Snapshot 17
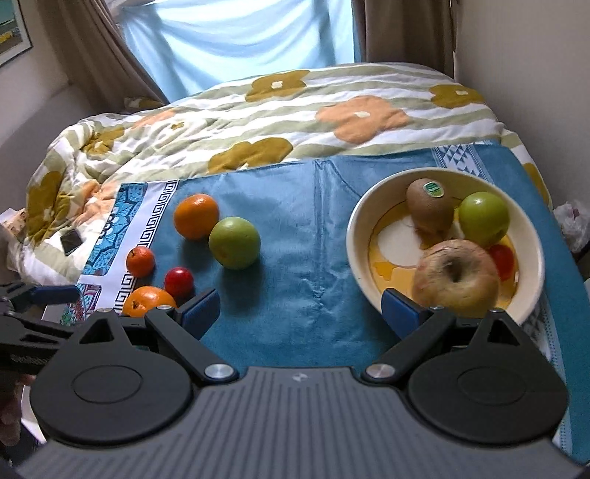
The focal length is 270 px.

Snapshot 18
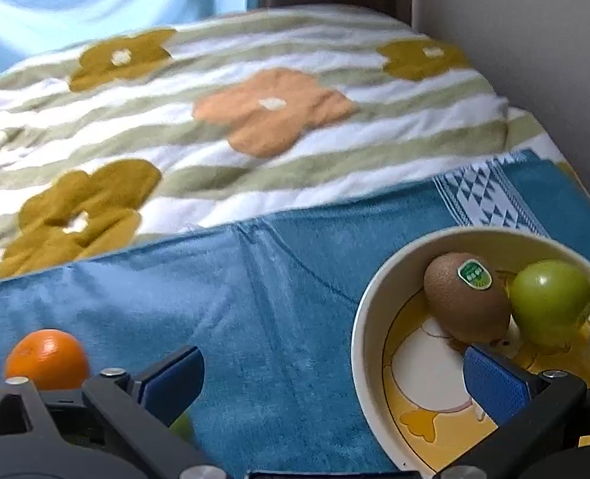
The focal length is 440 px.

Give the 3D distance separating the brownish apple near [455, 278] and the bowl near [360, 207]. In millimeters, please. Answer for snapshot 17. Around 121 mm, point to point.
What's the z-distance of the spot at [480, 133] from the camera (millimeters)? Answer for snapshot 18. Somewhere near 715 mm.
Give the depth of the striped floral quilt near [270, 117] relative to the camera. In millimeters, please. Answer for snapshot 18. Roughly 777 mm.
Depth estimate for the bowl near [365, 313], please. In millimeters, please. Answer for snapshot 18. It's roughly 243 mm from the lens.
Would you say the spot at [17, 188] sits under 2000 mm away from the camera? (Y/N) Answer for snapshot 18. Y
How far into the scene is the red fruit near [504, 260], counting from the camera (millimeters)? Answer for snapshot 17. Depth: 202 mm.
